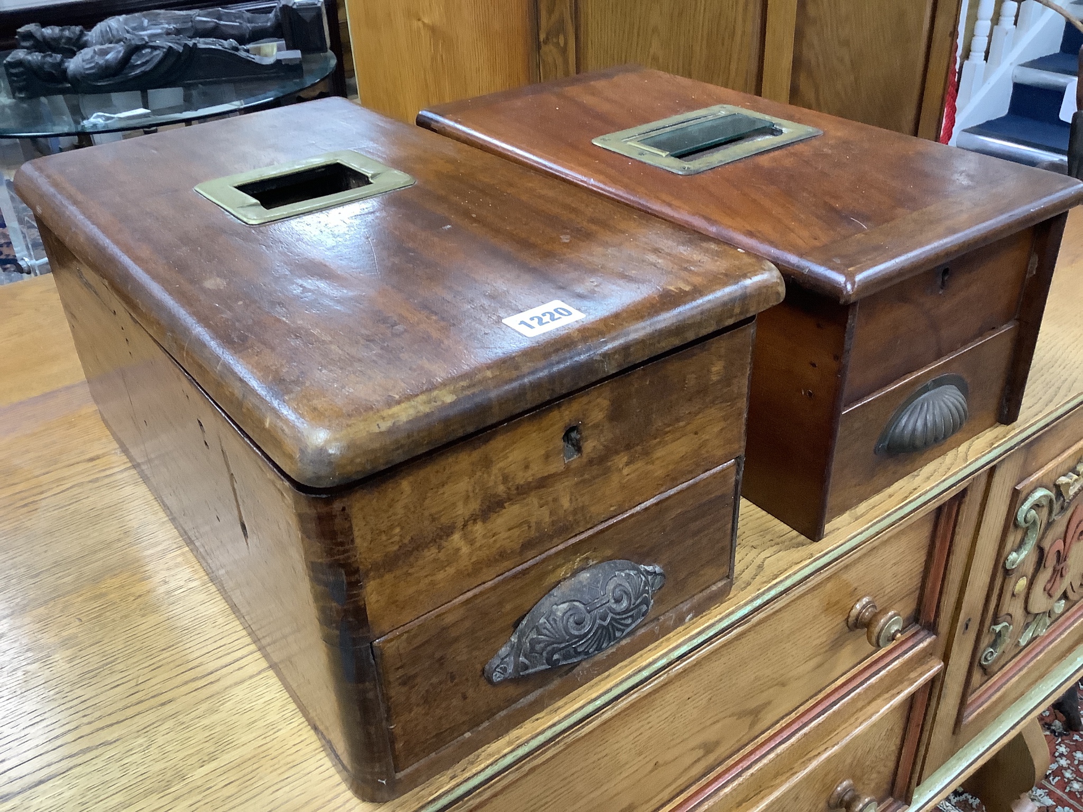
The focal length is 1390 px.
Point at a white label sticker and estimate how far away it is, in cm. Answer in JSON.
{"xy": [543, 319], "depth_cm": 63.2}
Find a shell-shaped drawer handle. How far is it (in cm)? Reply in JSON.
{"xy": [578, 619], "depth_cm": 68.5}
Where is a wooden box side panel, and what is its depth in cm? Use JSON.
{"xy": [210, 496], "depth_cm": 71.2}
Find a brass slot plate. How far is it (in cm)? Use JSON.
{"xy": [712, 151], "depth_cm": 86.8}
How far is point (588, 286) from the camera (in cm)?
66.0
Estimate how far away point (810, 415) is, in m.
0.760
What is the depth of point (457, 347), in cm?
61.3
